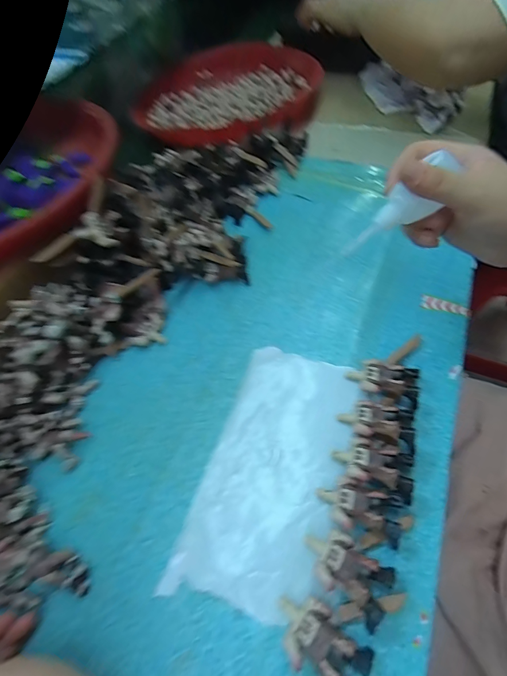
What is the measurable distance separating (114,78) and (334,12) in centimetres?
103.0

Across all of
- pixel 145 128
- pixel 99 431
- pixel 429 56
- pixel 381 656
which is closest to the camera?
pixel 381 656

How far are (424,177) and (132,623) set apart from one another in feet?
1.18

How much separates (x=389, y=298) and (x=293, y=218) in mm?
160

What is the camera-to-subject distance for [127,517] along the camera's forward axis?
0.26m

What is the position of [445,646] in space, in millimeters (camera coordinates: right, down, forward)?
(182, 292, 309)

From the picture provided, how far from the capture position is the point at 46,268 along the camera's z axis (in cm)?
33.5

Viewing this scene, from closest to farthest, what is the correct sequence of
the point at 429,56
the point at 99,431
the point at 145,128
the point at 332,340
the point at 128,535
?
the point at 128,535
the point at 99,431
the point at 332,340
the point at 429,56
the point at 145,128

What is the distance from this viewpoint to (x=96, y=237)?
1.017ft

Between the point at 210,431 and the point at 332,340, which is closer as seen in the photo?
the point at 210,431

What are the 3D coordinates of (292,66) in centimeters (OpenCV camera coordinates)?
(6.7, -46.2, 55.7)

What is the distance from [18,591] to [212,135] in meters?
0.55

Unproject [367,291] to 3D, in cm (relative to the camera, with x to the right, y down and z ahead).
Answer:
(12.2, -5.0, 35.1)

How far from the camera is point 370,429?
258 millimetres

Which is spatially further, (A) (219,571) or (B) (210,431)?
(B) (210,431)

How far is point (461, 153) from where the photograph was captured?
0.756ft

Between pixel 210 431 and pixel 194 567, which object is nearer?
pixel 194 567

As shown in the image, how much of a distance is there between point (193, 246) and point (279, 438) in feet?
0.71

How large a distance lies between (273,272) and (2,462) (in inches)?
11.94

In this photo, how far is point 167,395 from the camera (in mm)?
305

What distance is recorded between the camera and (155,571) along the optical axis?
0.23 metres

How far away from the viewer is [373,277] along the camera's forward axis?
1.182 ft

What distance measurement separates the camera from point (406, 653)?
207 mm
